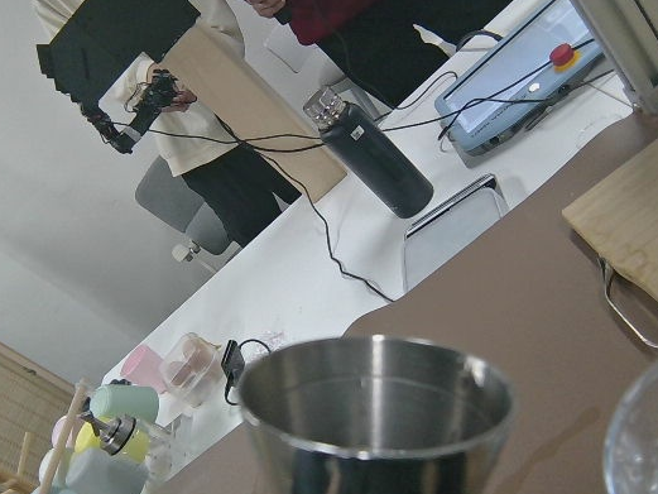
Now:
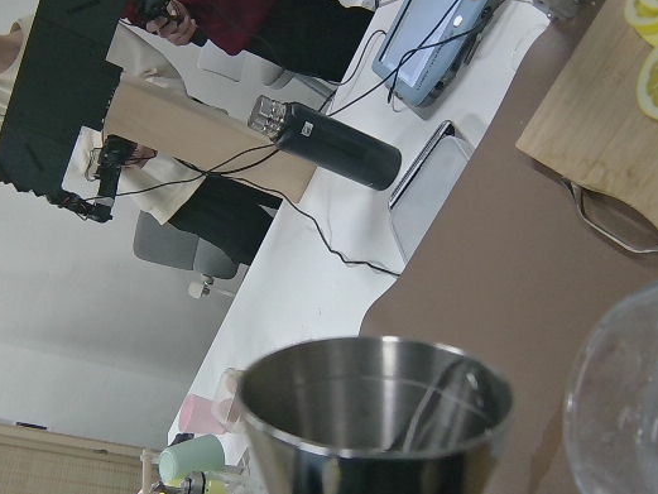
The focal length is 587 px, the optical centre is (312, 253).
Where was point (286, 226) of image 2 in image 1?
[294, 221]
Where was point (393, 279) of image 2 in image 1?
[385, 303]
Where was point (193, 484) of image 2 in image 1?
[122, 426]
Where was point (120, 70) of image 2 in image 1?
[198, 14]
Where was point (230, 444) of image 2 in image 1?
[166, 404]
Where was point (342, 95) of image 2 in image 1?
[396, 118]
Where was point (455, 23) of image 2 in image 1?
[530, 88]
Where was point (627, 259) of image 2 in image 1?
[635, 349]
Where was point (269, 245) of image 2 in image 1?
[271, 234]
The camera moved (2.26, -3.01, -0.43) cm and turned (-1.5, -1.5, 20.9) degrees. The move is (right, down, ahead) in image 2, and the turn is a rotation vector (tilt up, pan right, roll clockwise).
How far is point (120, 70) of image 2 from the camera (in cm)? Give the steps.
Match in image 1: (198, 14)
Lens distortion: small
With the camera's turn undone = (198, 14) rotated by (1.5, 1.5, -20.9) degrees = (132, 52)
Parallax in y = 52 - 70 = -18 px
Pixels from centre = 52 - 253 = -201 px
Depth = (focal length · move down - pixels from centre · move ahead) / parallax = (587 · (-3.01) - (-201) · (-0.43)) / (-18) = (-1766.87 - 86.43) / (-18) = -1853.3 / (-18) = 103.0 cm
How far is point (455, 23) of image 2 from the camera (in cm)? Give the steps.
Match in image 1: (530, 88)
Lens distortion: small
With the camera's turn undone = (530, 88) rotated by (1.5, 1.5, -20.9) degrees = (472, -1)
Parallax in y = -1 - 23 = -24 px
Pixels from centre = -1 - 253 = -254 px
Depth = (focal length · move down - pixels from centre · move ahead) / parallax = (587 · (-3.01) - (-254) · (-0.43)) / (-24) = (-1766.87 - 109.22) / (-24) = -1876.09 / (-24) = 78.2 cm
